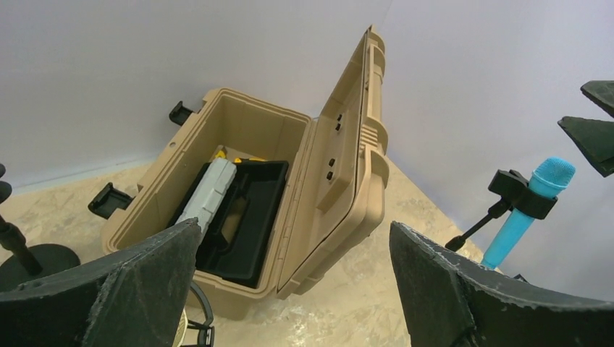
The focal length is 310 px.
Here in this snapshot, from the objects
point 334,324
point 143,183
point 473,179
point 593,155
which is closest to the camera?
point 593,155

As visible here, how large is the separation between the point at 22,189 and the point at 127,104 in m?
0.259

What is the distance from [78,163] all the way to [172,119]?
0.726ft

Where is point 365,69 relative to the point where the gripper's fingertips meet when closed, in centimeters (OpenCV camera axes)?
(8.6, -18.1, 30.6)

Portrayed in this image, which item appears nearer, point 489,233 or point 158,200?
point 158,200

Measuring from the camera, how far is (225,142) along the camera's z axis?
0.800m

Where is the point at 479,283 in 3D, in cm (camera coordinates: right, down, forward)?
(4.2, 2.7, 7.8)

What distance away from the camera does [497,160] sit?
76.2 centimetres

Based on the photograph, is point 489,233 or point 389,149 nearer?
point 489,233

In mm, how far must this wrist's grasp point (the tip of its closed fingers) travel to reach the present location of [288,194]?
404

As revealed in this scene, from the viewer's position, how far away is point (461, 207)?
0.875 metres

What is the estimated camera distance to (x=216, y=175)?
1.840ft

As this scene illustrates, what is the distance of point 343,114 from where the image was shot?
54.0 cm

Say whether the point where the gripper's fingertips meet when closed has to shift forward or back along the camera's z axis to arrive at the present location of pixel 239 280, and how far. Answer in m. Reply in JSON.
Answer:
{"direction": "forward", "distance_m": 0.329}

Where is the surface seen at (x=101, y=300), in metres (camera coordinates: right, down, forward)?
(-0.052, 0.031, 0.076)

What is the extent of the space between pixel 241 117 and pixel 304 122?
152 millimetres

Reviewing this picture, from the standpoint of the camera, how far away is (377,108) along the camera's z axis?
39.5 centimetres

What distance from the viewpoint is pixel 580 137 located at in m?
0.378

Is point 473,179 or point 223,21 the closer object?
point 223,21

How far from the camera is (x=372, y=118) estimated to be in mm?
338

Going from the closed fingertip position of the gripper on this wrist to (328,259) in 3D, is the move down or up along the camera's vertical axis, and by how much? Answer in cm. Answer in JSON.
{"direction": "down", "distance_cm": 6.5}

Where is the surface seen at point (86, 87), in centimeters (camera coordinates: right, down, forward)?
(-40.6, -16.1, 55.4)

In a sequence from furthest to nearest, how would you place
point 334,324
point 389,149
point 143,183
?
point 389,149 → point 334,324 → point 143,183

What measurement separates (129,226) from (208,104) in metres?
0.313

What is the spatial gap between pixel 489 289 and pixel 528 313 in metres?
0.017

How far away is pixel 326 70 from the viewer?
0.910 meters

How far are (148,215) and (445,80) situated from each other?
75.5cm
